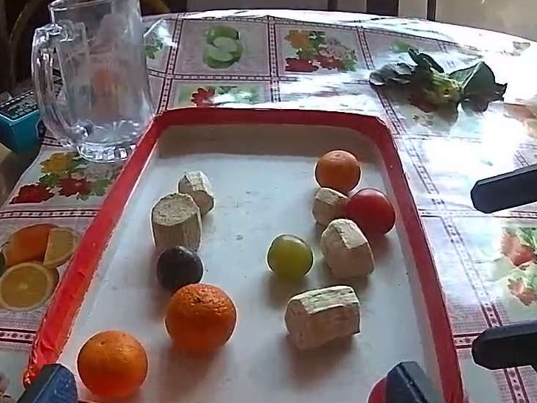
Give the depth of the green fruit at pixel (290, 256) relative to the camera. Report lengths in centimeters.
26.8 cm

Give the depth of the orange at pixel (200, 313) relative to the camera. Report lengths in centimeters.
22.1 cm

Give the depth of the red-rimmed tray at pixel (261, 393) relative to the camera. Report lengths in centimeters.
21.7 cm

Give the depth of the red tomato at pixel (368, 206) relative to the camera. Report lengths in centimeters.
29.0 cm

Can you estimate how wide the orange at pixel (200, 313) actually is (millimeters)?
36 mm

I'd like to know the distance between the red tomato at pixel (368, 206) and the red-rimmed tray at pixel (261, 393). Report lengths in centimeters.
14.5 cm

